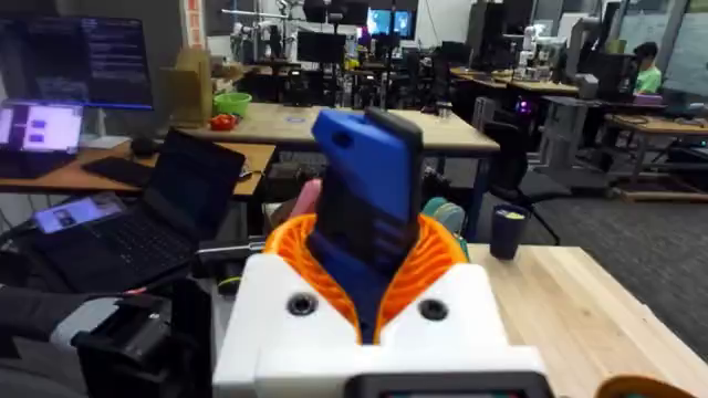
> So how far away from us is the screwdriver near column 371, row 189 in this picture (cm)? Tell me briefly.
11.8 centimetres from the camera.
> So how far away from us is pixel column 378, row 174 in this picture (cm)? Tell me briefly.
11.7 centimetres from the camera.
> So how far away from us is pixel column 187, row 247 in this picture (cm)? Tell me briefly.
90.3 centimetres from the camera.
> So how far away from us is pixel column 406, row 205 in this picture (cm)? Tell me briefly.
11.7 centimetres from the camera.
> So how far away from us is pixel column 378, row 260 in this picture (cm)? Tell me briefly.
12.1 centimetres from the camera.
